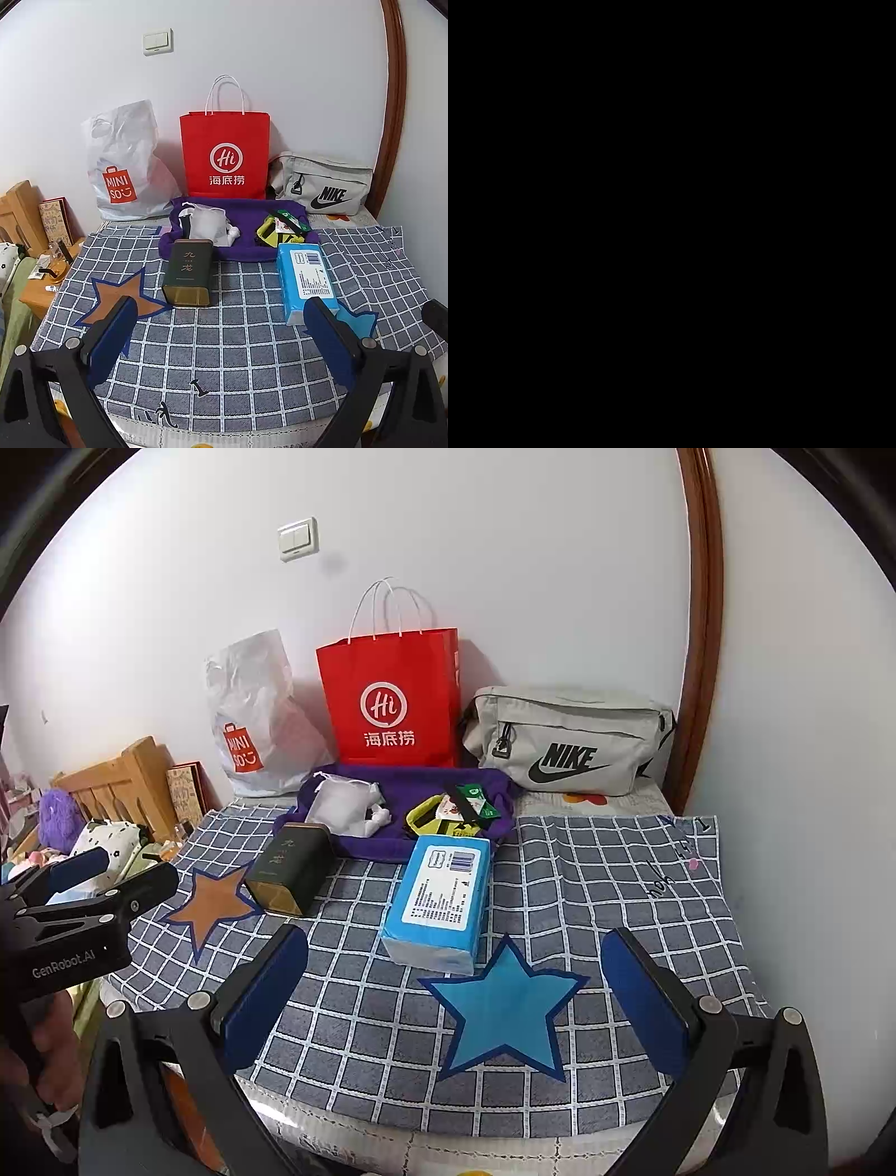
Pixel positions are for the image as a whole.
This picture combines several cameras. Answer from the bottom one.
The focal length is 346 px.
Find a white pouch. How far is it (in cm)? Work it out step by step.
Pixel: (342, 806)
Endpoints: (312, 800), (391, 815)
Apparent span = √((391 - 312)² + (815 - 800)²) = 80 px
Real span ≈ 12.7 cm
Distance from the camera = focal length × real span / apparent span = 346 × 12.7 / 80 = 54.9 cm
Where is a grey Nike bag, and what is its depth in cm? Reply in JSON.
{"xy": [567, 744], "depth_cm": 54.2}
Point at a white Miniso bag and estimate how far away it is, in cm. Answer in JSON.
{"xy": [246, 716], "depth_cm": 50.4}
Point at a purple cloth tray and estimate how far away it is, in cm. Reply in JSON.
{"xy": [358, 845], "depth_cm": 46.6}
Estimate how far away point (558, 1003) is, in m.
0.295
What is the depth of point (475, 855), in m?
0.396
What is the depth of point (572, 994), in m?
0.300
